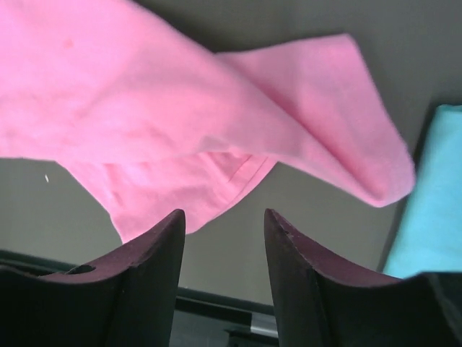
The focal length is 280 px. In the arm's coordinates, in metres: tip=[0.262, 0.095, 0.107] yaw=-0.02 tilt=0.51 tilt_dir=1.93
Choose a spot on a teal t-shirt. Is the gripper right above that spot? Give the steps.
Teal t-shirt: pixel (433, 202)
Where the gripper would land: (248, 156)
Offset right in the picture ≈ 0.139 m
Offset up in the picture ≈ -0.019 m
Picture right, in the arm's axes = (cos(yaw), sin(yaw)) = (cos(-0.02), sin(-0.02)) = (1.000, -0.020)
Picture up, in the arm's axes = (-sin(yaw), cos(yaw)) = (0.020, 1.000)
Move = offset right * picture right + offset up * picture up = 0.139 * (1.000, -0.020) + (-0.019) * (0.020, 1.000) = (0.139, -0.022) m
New position = tip + move = (0.262, 0.095) + (0.139, -0.022) = (0.401, 0.073) m
Distance to move = sqrt(0.139^2 + (-0.022)^2) = 0.141 m
Lined up (within 0.02 m)? 0.141 >= 0.02, so no
